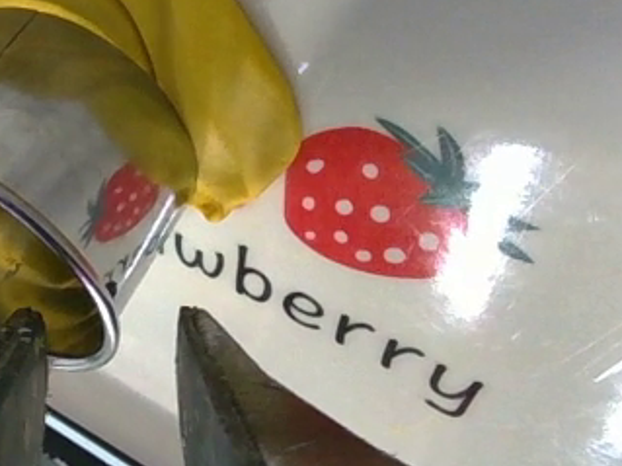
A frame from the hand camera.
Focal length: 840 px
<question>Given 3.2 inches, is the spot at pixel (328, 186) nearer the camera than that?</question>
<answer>no</answer>
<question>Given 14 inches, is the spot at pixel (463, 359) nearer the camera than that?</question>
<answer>yes</answer>
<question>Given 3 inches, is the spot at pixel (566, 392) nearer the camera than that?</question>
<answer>no</answer>
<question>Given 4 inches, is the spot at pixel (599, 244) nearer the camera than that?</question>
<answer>no</answer>
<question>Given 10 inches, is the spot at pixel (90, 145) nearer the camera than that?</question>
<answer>yes</answer>
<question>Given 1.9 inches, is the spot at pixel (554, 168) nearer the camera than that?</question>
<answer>no</answer>
